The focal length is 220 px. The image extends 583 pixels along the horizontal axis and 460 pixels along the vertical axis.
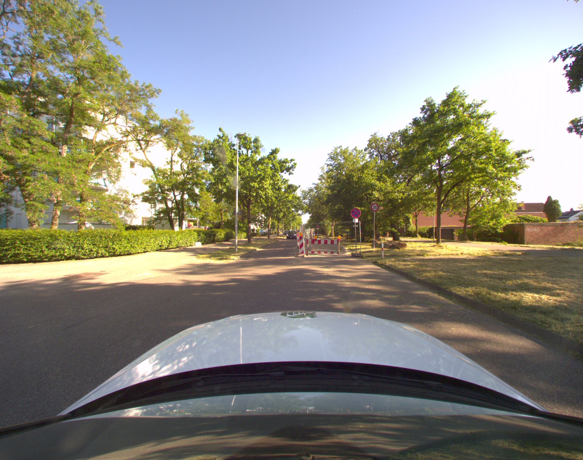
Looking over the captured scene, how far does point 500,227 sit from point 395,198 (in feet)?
38.1

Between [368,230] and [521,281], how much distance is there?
65.5 feet

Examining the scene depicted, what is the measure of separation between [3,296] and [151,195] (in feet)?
67.6

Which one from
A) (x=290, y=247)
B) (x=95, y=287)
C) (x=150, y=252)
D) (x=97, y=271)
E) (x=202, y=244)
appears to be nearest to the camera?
(x=95, y=287)

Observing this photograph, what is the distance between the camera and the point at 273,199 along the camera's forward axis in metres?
24.8

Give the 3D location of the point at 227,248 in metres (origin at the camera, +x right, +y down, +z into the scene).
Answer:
(-5.76, 1.66, 18.44)

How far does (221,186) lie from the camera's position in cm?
2324

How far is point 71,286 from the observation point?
22.3 ft

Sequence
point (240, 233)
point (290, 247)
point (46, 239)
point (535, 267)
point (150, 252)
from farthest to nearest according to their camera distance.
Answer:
point (240, 233)
point (290, 247)
point (150, 252)
point (46, 239)
point (535, 267)

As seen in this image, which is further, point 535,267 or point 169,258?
point 169,258

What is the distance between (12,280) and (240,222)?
3113 centimetres

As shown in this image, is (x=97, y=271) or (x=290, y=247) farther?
(x=290, y=247)

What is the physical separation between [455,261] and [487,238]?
19.5 meters

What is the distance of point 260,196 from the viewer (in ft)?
72.2

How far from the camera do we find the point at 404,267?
804cm

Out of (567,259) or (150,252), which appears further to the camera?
(150,252)

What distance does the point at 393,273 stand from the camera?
306 inches

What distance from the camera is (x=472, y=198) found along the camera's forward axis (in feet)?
80.8

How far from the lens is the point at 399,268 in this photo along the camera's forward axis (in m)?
8.02

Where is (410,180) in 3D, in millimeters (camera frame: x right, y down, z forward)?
(14971, -6258, 28406)

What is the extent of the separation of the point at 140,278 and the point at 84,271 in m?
3.12

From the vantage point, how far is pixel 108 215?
16.9 meters

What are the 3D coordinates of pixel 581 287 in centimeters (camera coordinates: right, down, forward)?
(633, 128, 482)
